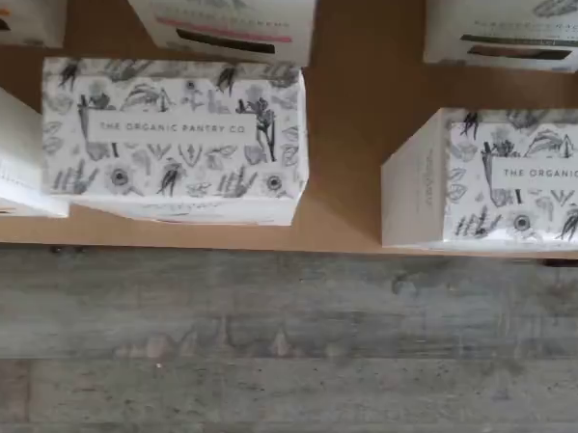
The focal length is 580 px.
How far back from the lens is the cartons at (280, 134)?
about 269 mm
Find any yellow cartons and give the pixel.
not in this picture
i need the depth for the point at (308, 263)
about 521 mm
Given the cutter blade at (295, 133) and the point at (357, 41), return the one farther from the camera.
not visible
